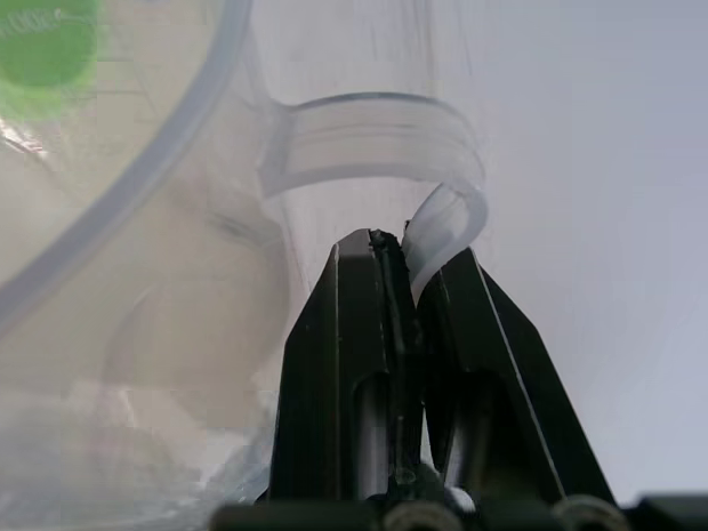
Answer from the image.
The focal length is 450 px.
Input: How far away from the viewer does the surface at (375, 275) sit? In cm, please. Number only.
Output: 7.1
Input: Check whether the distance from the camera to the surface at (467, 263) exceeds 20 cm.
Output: no
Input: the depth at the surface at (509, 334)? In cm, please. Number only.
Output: 6.5
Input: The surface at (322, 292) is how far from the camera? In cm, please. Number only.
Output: 7.0
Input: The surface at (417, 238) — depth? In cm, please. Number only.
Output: 7.7
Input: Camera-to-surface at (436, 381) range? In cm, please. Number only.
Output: 6.5
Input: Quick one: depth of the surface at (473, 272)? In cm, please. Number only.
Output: 7.1
